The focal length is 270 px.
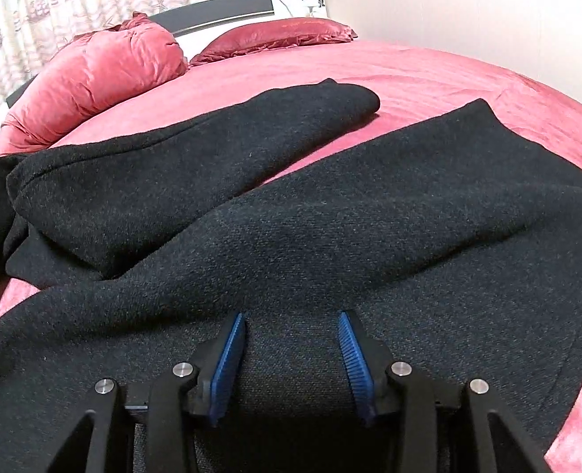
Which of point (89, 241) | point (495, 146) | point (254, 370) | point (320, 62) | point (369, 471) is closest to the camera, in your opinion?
point (369, 471)

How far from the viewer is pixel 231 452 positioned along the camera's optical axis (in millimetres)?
78

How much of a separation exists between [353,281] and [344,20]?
2426 millimetres

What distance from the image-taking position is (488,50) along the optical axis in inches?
38.29

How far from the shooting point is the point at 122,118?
50.9 cm

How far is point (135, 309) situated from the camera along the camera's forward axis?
0.372 ft

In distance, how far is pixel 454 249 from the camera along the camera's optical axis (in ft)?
0.426

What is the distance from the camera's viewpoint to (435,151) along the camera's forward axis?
0.181 m

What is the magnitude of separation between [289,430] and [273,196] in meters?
0.110

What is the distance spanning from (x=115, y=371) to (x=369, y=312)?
4.94 inches

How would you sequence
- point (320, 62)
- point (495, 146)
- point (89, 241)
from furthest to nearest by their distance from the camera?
point (320, 62) → point (495, 146) → point (89, 241)

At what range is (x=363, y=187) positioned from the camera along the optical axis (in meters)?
0.154

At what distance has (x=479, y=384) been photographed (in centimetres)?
6.0

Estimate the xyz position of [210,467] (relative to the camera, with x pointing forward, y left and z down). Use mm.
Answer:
(73, 31, 87)

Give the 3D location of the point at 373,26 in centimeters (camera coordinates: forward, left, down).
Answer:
(153.7, -60.5, -157.4)

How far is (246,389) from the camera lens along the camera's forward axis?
0.095m

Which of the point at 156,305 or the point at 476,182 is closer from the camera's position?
the point at 156,305

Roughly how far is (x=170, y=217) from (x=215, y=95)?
1.209 ft

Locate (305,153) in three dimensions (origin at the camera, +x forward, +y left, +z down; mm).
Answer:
(204, -11, -63)

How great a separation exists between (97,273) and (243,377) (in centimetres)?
12.2

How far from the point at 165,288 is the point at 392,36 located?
2129mm

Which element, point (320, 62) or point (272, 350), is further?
point (320, 62)

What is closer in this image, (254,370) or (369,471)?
(369,471)
